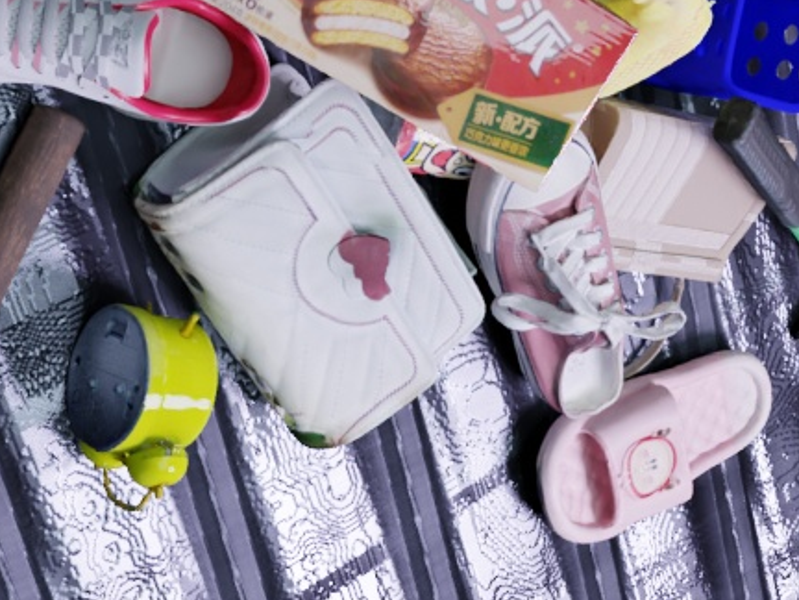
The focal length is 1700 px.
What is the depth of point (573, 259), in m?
1.041
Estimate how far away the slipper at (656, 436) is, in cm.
121.8
